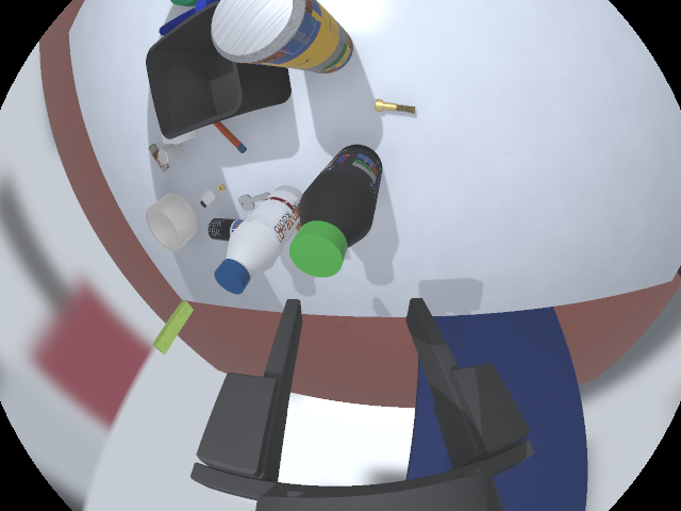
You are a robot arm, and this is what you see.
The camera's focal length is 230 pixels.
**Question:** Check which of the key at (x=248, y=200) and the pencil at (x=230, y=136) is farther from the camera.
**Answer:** the key

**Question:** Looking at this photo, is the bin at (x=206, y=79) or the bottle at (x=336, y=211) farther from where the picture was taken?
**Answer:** the bin

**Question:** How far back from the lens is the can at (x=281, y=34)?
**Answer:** 6.5 cm

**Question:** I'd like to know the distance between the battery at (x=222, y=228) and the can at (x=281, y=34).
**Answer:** 27.6 cm

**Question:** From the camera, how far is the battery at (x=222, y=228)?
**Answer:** 29.5 cm

